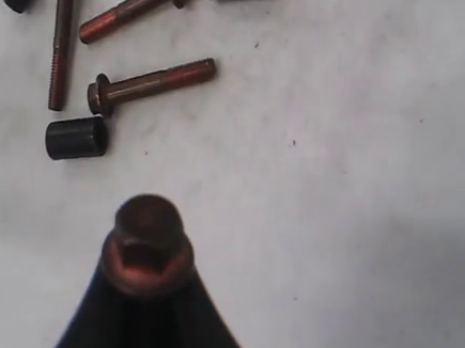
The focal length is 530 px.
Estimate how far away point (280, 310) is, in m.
0.235
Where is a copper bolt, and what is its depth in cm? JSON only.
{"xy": [104, 93], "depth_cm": 26.4}
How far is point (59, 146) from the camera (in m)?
0.270
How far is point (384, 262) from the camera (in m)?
0.219
